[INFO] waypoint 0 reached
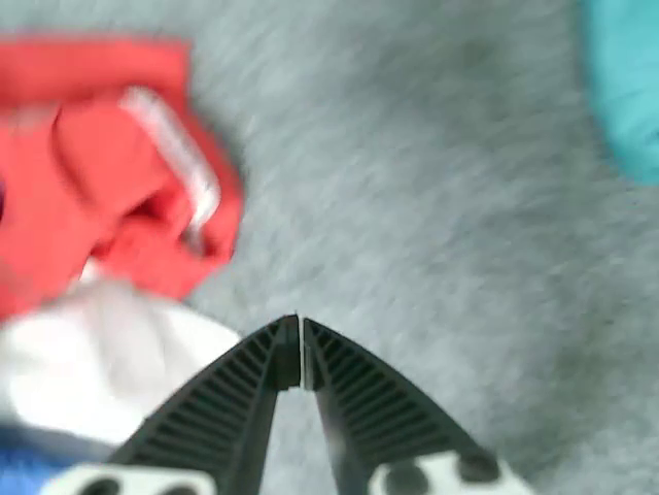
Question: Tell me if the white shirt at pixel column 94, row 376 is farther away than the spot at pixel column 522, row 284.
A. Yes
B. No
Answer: B. No

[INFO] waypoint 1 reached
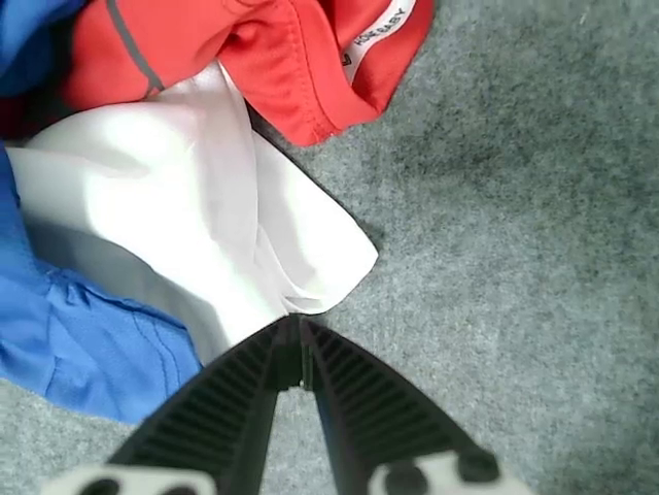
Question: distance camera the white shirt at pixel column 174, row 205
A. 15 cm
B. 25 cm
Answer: A. 15 cm

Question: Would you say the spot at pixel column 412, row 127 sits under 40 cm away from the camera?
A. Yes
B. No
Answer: A. Yes

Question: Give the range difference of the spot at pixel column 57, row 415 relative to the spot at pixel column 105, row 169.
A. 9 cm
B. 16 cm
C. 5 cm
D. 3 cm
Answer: A. 9 cm

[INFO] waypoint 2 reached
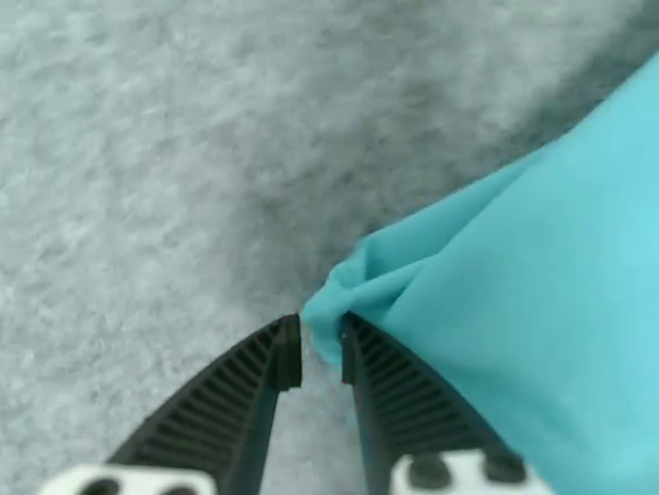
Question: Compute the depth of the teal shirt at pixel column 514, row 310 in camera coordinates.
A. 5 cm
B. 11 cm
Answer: B. 11 cm

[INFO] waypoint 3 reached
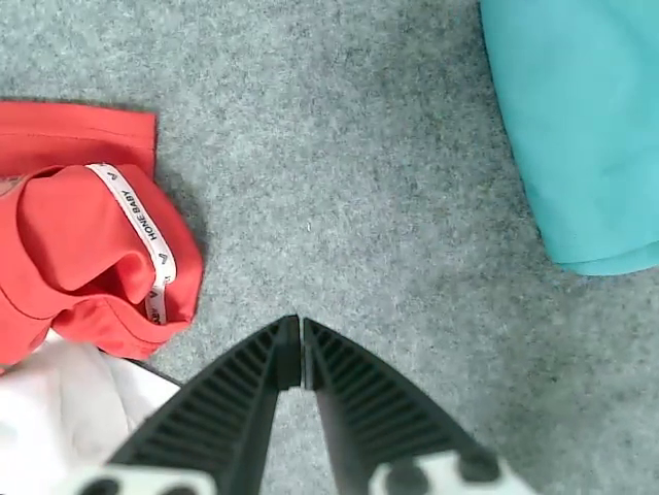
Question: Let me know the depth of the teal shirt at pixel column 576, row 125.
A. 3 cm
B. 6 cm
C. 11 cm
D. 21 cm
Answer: D. 21 cm

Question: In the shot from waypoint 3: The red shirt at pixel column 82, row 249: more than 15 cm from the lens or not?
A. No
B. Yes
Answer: B. Yes

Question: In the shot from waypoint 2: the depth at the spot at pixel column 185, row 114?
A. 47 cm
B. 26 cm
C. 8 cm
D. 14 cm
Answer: D. 14 cm

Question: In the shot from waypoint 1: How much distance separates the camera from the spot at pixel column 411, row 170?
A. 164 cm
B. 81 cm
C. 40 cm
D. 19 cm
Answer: D. 19 cm

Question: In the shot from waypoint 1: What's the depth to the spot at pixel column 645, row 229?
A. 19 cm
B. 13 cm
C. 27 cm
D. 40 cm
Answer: A. 19 cm

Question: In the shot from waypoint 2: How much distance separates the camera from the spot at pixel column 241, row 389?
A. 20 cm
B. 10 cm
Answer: B. 10 cm

